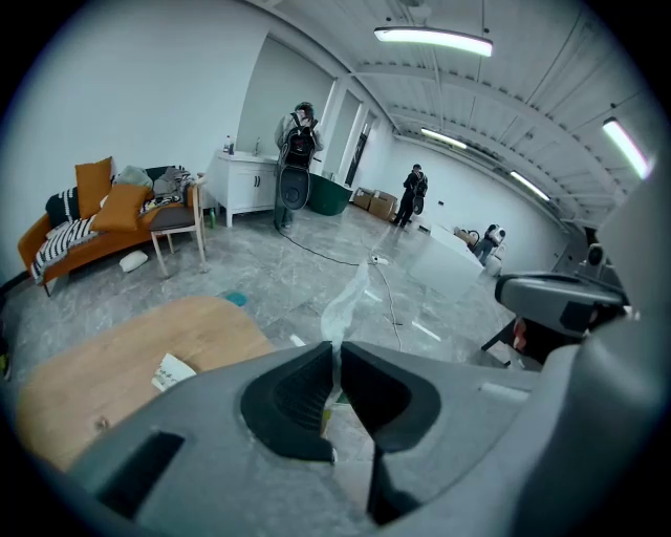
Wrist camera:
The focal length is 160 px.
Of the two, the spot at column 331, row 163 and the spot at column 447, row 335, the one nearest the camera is the spot at column 447, row 335.
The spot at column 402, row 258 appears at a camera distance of 2.28 m.
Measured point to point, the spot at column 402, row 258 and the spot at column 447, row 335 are 1.30 m apart.
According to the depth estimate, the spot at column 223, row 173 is 1.35 m from the camera.
